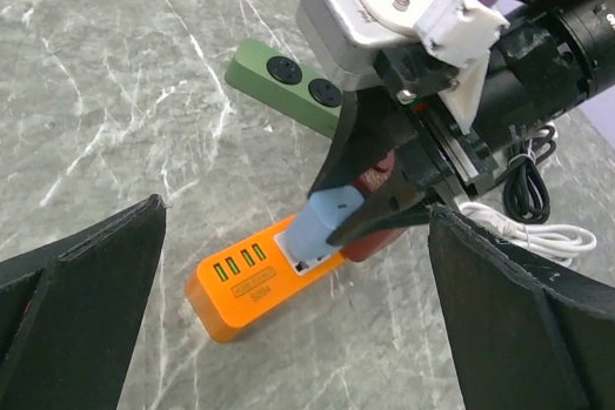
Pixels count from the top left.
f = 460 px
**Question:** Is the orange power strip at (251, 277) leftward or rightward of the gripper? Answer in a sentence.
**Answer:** The side of the gripper that the orange power strip at (251, 277) is on is the left.

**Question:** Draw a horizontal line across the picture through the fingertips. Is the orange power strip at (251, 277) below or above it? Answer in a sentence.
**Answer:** In the picture, the orange power strip at (251, 277) is below the fingertips.

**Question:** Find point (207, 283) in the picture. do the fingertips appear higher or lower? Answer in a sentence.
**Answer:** In the picture, the fingertips appear higher than point (207, 283).

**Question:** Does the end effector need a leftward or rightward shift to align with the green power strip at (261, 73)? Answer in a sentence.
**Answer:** To reach the green power strip at (261, 73), the hand has to go left.

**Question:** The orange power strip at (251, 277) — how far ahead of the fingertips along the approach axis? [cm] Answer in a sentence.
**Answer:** The forward offset of the orange power strip at (251, 277) from the gripper's fingertips along the gripper's pointing direction is 4.9 centimetres.

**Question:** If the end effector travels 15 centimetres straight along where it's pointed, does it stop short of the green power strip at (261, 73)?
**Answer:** yes

